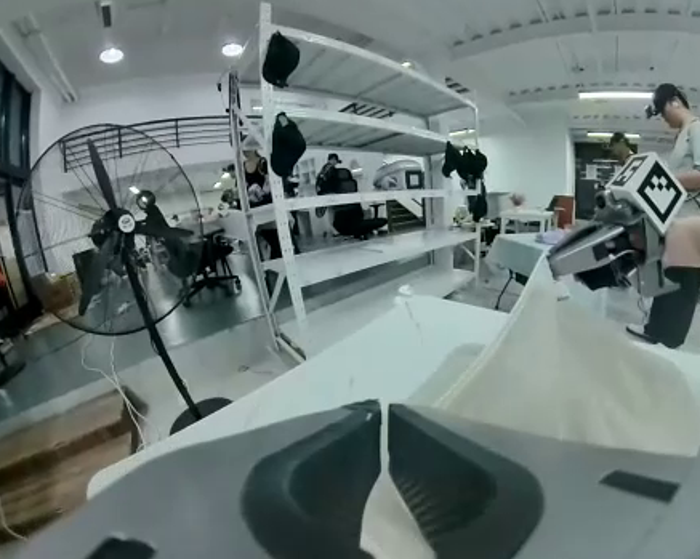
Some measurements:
<question>Straight-line distance, the spot at pixel 409,349 to the spot at pixel 165,340 (millimetres)? Digits only.</question>
<answer>1836</answer>
<question>distance from the spot at pixel 393,390 to the spot at pixel 309,425 (millimetres)? Digits only.</question>
<answer>251</answer>
<question>nearer the camera? the spot at pixel 409,349 or the spot at pixel 393,390</question>
<answer>spot at pixel 393,390</answer>
<question>i need the depth for the spot at pixel 428,353
[millimetres] Digits only.</question>
<answer>363</answer>
<question>How far is the spot at pixel 333,199 from me, looking through this camera (millimetres)? Digits only.</question>
<answer>1184</answer>
<question>The spot at pixel 165,340 further away than the spot at pixel 433,359?</question>
<answer>Yes.</answer>
